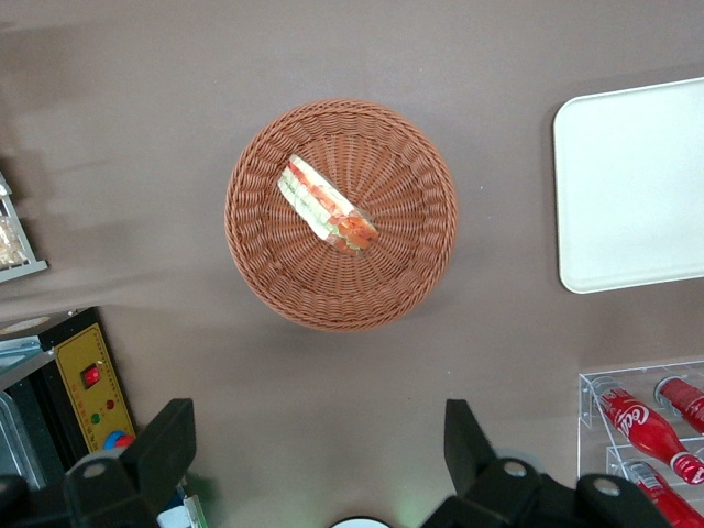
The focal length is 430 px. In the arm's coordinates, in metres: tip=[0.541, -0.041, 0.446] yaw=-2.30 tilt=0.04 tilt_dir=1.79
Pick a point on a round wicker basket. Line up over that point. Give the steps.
Round wicker basket: at (265, 274)
Spot straight below the gripper: (351, 244)
Error right in the picture ≈ -0.115 m
Error up in the picture ≈ -0.035 m
Picture right, in the arm's axes = (cos(yaw), sin(yaw)) = (cos(-2.30), sin(-2.30)) = (-0.666, -0.746)
Picture up, in the arm's axes = (-sin(yaw), cos(yaw)) = (0.746, -0.666)
Move = error right × picture right + error up × picture up = -0.115 × (-0.666, -0.746) + (-0.035) × (0.746, -0.666) = (0.050, 0.109) m
New position = tip + move = (0.541, -0.041) + (0.050, 0.109) = (0.591, 0.068) m
Distance to move = √(0.050² + 0.109²) = 0.120 m
Lined up before the move (within 0.02 m)? 0.120 ≥ 0.02, so no
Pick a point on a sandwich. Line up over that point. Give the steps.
Sandwich: at (325, 205)
Spot straight below the gripper: (351, 244)
Error right in the picture ≈ -0.026 m
Error up in the picture ≈ 0.060 m
Picture right, in the arm's axes = (cos(yaw), sin(yaw)) = (cos(-2.30), sin(-2.30)) = (-0.666, -0.746)
Picture up, in the arm's axes = (-sin(yaw), cos(yaw)) = (0.746, -0.666)
Move = error right × picture right + error up × picture up = -0.026 × (-0.666, -0.746) + 0.060 × (0.746, -0.666) = (0.062, -0.021) m
New position = tip + move = (0.541, -0.041) + (0.062, -0.021) = (0.603, -0.062) m
Distance to move = √(0.062² + (-0.021)²) = 0.065 m
Lined up before the move (within 0.02 m)? 0.065 ≥ 0.02, so no
